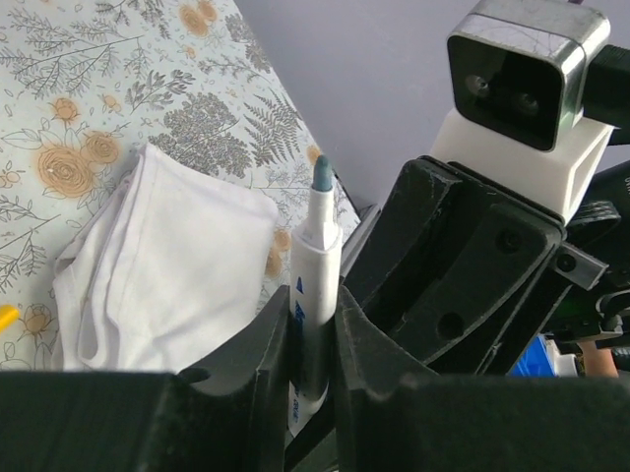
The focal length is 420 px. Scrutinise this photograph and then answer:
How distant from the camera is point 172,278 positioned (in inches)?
13.54

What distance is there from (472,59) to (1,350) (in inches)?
11.93

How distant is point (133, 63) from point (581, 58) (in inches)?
16.07

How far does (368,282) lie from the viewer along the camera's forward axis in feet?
0.514

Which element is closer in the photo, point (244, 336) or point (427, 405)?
point (427, 405)

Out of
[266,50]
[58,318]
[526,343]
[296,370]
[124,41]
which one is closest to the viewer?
[296,370]

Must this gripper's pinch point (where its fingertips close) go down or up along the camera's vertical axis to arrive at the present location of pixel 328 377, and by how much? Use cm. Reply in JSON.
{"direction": "down", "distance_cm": 2.1}

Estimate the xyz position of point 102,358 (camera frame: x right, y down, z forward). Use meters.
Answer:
(-0.136, 0.079, 0.271)

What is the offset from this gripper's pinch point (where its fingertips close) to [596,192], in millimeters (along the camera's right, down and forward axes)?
(132, -41, 45)

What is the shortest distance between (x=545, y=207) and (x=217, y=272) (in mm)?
285

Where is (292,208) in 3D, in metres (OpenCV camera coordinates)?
(-0.028, -0.035, 0.547)

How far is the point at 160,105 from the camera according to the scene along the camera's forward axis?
427 millimetres

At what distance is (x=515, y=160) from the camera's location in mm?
153

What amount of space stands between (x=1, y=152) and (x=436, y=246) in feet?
1.000

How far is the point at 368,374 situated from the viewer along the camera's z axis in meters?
0.075

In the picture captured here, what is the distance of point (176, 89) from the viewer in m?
0.450

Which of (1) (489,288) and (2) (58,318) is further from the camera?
(2) (58,318)

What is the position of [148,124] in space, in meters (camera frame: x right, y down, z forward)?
(-0.159, -0.107, 0.406)

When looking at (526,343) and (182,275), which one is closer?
(526,343)

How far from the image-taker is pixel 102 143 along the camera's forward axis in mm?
362

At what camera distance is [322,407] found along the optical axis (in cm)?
13.2

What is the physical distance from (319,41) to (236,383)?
2.134 ft

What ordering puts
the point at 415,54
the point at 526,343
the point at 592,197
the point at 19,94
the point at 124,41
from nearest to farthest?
the point at 526,343 → the point at 592,197 → the point at 19,94 → the point at 124,41 → the point at 415,54

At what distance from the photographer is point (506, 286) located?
0.438 ft

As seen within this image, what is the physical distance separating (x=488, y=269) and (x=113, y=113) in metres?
0.360

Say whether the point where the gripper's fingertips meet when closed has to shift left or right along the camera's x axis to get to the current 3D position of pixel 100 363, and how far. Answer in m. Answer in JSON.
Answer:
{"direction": "left", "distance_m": 0.136}

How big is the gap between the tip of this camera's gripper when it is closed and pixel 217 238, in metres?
0.249
